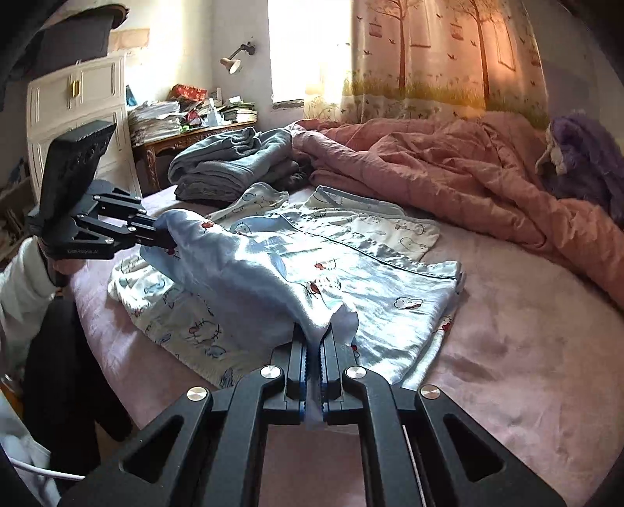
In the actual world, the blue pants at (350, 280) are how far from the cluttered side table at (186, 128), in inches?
Around 58.1 inches
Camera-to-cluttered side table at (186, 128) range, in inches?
Around 45.6 inches
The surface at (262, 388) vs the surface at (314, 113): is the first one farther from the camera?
No
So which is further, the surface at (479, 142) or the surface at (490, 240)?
The surface at (479, 142)
